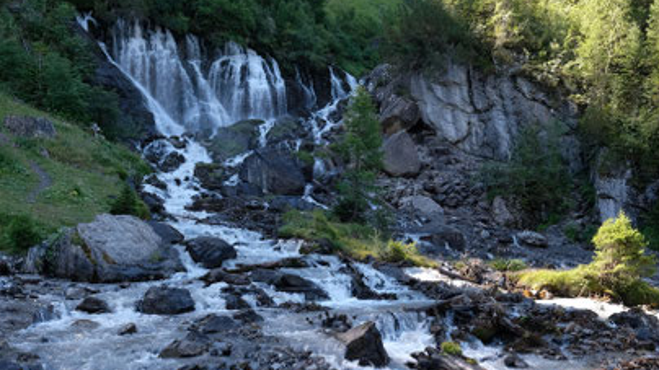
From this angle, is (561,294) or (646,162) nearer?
(561,294)

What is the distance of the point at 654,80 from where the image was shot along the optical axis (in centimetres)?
4059

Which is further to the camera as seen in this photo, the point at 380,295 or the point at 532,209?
the point at 532,209

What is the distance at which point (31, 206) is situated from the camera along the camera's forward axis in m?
23.6

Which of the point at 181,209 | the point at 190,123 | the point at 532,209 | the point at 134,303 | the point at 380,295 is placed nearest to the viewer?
the point at 134,303

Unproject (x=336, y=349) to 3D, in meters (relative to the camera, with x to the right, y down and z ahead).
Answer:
(0.24, 4.36, 13.59)

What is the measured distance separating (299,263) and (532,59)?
3985cm

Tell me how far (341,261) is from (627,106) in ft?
111

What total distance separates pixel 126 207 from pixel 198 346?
15209mm

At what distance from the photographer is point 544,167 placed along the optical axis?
1745 inches

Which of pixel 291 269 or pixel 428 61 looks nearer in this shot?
pixel 291 269

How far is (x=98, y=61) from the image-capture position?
161ft

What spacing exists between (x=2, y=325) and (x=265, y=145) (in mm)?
35181

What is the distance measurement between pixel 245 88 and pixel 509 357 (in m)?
48.0

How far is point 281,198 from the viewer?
126 ft

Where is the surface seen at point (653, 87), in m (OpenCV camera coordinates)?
(27.22, -8.23, 40.85)

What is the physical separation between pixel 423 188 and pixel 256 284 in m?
29.1

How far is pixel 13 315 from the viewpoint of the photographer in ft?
48.5

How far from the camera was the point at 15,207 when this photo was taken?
2253 centimetres

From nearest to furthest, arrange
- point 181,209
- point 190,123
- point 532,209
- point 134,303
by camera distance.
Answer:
point 134,303, point 181,209, point 532,209, point 190,123

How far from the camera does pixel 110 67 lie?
49.8m

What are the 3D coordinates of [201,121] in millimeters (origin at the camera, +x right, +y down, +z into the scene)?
(-12322, -6218, 52695)

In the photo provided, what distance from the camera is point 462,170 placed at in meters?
49.9
